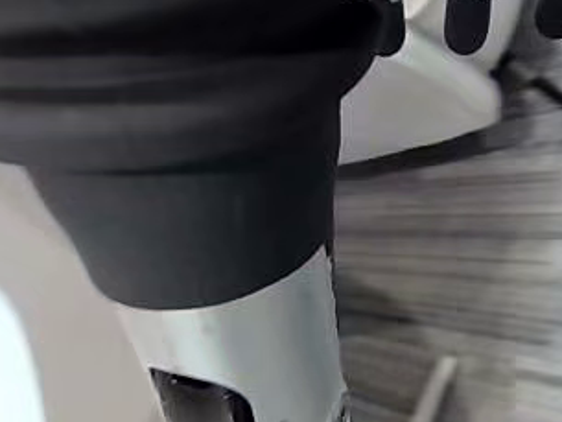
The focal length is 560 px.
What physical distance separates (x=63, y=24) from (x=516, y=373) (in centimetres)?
71.7

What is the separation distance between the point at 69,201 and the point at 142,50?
0.073ft

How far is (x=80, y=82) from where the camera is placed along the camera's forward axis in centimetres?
5.7

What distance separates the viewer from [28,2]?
51 mm

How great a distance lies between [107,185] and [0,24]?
19mm

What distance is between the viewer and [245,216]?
0.067 m

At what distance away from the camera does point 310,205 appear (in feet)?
0.234

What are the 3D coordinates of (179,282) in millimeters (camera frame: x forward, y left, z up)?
(71, 12, -8)

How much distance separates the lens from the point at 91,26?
0.051m

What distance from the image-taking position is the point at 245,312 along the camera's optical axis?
0.246 feet

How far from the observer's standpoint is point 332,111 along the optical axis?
66 millimetres

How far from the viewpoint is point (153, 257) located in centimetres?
7.0

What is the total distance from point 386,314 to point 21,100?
2.757 feet

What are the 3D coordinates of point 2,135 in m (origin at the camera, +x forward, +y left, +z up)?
(0.061, 0.027, 0.008)

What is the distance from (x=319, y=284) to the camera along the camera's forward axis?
0.266ft

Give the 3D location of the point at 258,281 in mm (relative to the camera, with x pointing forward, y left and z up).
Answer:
(73, 2, -9)

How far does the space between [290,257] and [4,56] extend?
0.038 meters

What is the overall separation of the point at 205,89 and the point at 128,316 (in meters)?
0.037
